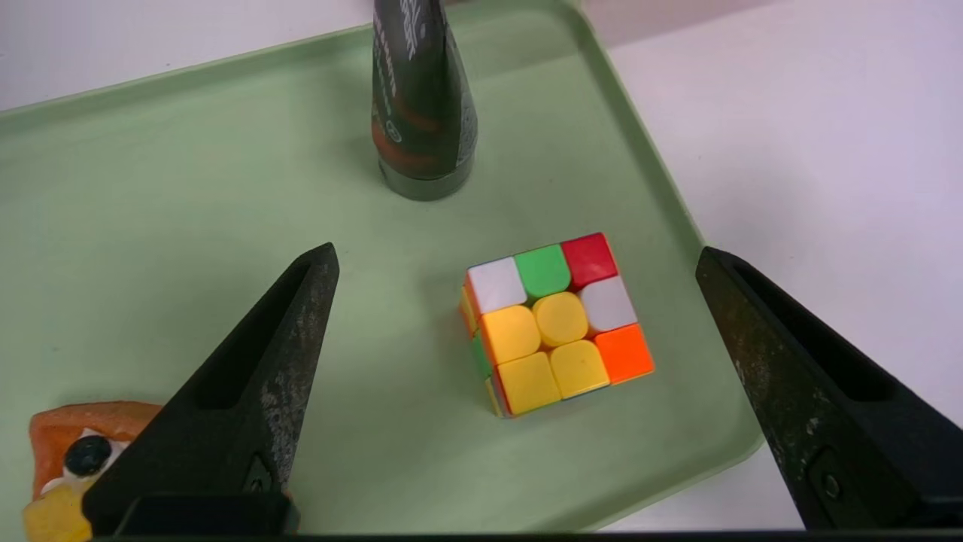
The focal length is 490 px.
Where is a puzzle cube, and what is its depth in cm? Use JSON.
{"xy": [556, 324], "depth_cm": 17.6}
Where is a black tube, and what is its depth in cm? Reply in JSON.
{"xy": [422, 114], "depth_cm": 16.1}
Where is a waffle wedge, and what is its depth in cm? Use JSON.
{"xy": [56, 450], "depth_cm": 16.8}
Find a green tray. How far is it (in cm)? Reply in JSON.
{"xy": [150, 187], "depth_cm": 23.5}
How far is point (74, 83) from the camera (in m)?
0.25
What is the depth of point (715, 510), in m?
0.21
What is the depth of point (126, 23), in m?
0.26
